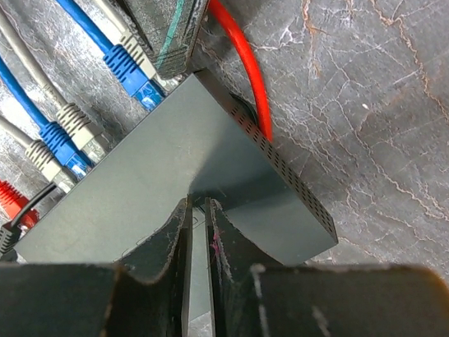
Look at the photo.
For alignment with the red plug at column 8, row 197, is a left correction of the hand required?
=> yep
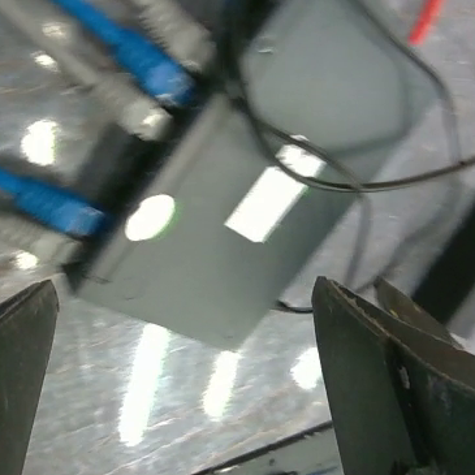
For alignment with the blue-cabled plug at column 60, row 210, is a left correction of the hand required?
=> yep
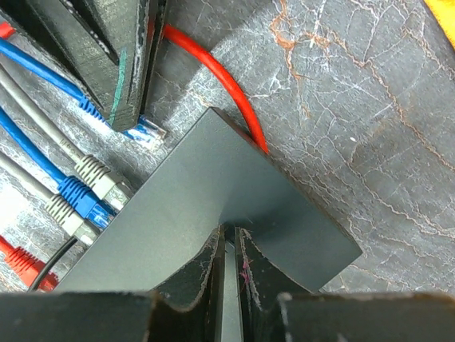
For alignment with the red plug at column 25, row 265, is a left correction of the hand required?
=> yep
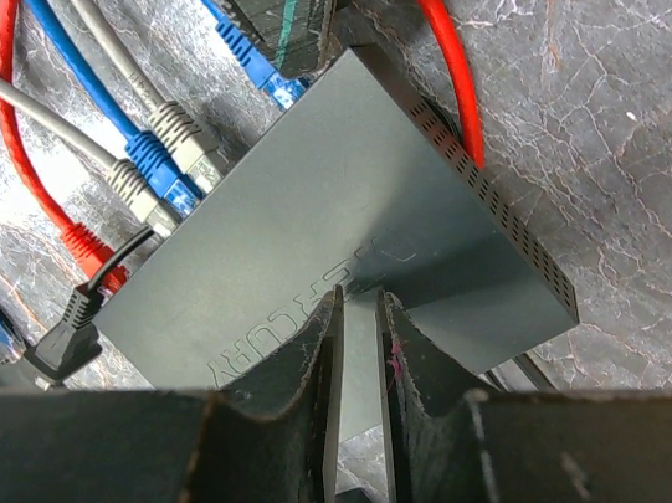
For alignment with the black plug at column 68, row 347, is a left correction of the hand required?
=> yep
